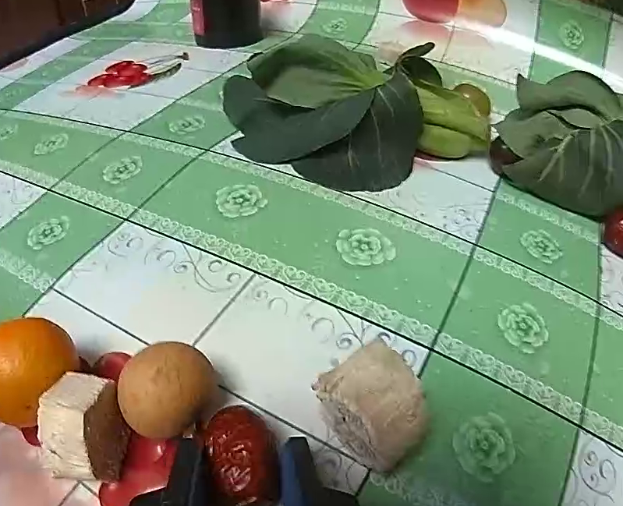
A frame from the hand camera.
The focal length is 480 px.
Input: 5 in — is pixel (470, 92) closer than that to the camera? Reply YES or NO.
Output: NO
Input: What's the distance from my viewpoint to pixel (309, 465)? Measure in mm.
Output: 103
